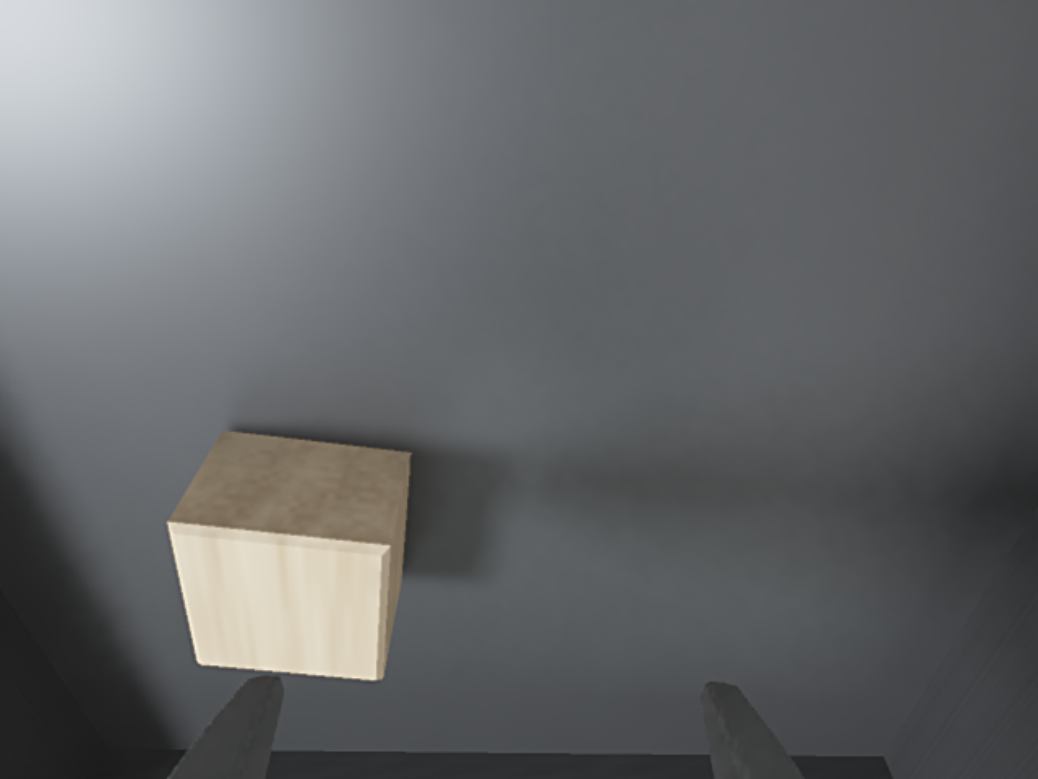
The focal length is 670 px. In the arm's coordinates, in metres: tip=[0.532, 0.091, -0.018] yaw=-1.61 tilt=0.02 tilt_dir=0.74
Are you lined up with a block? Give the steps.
Block: at (292, 554)
Spot straight below the gripper: (503, 477)
Offset right in the picture ≈ -0.039 m
Offset up in the picture ≈ 0.005 m, after correcting for the viewing angle (in raw pixels, the point is below the landing spot)
Picture right, in the arm's axes = (cos(yaw), sin(yaw)) = (cos(-1.61), sin(-1.61)) = (-0.039, -0.999)
Picture up, in the arm's axes = (-sin(yaw), cos(yaw)) = (0.999, -0.039)
Move = offset right · picture right + offset up · picture up = -0.039 · (-0.039, -0.999) + 0.005 · (0.999, -0.039) = (0.007, 0.039) m
New position = tip + move = (0.532, 0.091) + (0.007, 0.039) = (0.539, 0.130) m
Distance to move = √(0.007² + 0.039²) = 0.040 m
Lined up (within 0.02 m)? 0.040 ≥ 0.02, so no
